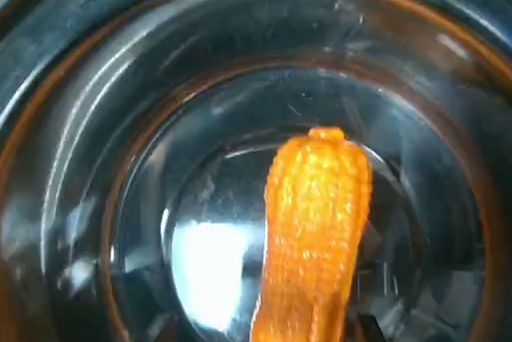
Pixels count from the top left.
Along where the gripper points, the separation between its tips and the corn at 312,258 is 0.010 metres.
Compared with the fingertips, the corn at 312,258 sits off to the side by 0.019 metres right.
